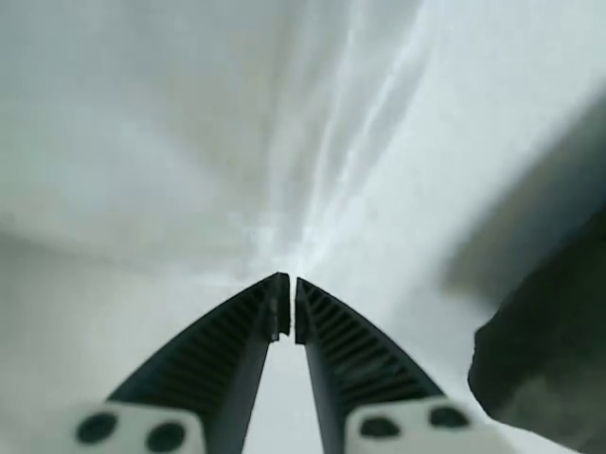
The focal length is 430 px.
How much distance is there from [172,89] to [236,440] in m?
0.118

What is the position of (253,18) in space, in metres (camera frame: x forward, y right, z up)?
(0.143, -0.020, 0.070)

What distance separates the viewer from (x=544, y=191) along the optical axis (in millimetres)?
168

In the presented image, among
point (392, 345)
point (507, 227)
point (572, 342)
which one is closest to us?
point (392, 345)

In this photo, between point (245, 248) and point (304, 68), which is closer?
point (304, 68)

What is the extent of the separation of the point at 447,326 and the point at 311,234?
0.077 meters

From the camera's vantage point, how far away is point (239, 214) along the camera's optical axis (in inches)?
6.85

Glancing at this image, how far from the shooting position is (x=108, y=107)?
15.7cm

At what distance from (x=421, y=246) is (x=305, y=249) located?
0.049 metres

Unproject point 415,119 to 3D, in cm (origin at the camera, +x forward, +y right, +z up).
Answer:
(15.7, 3.8, 4.0)

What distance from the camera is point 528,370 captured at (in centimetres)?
15.0

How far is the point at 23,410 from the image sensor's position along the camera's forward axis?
22.1cm

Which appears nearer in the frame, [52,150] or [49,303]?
[52,150]

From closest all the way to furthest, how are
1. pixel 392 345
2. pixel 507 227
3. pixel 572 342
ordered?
pixel 392 345 < pixel 572 342 < pixel 507 227

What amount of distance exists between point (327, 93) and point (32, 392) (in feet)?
0.679

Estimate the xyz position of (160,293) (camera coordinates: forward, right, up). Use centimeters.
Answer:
(19.0, -6.8, -3.0)

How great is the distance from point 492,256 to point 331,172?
0.077 m

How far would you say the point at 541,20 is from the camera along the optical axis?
142 mm

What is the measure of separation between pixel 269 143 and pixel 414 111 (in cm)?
5.5

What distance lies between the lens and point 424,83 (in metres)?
0.151

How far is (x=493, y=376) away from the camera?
159mm

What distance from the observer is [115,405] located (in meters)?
0.077
